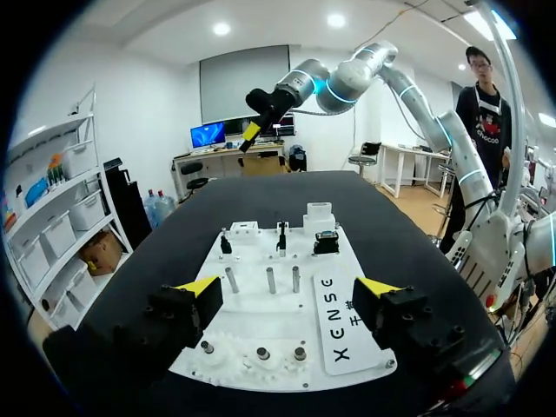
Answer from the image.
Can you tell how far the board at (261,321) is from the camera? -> 0.18 m
